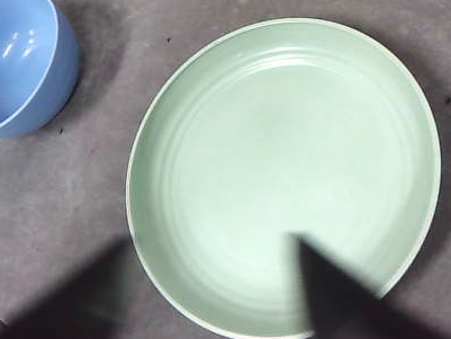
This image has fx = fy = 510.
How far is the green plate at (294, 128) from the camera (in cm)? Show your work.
Physical span: about 19.5 cm
Edges: (140, 255), (424, 98)
Apparent span = sqrt((424 - 140)^2 + (255 - 98)^2) = 325 px
Distance = focal length * physical span / apparent span = 510 * 19.5 / 325 = 30.6 cm
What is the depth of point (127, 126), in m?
0.41
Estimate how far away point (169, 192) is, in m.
0.35
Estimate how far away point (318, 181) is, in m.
0.31
